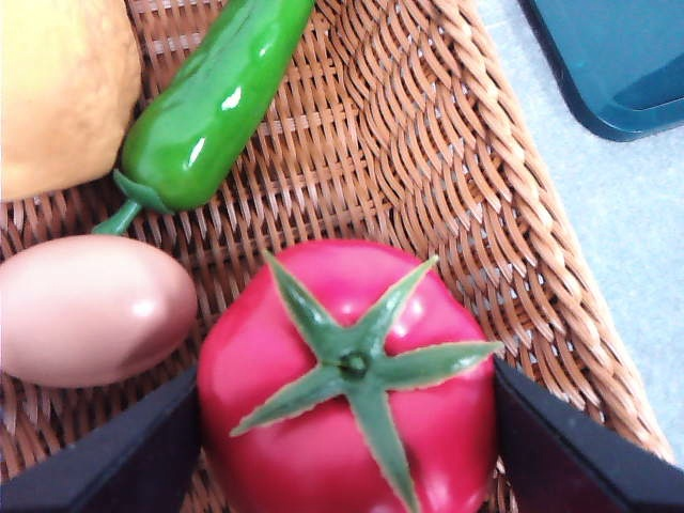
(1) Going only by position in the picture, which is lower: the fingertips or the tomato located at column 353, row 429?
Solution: the tomato located at column 353, row 429
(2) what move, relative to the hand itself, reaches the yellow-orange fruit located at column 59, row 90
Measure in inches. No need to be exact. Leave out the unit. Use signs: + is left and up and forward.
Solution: (3, 3, 1)
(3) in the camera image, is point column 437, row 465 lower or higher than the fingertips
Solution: lower
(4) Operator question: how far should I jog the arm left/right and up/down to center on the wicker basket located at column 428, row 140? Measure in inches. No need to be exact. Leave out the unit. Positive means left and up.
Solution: (-1, 2)
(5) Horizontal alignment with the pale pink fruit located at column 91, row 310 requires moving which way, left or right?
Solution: left
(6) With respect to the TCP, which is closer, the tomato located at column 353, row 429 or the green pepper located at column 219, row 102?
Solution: tomato
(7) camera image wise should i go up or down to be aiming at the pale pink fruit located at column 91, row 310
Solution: up
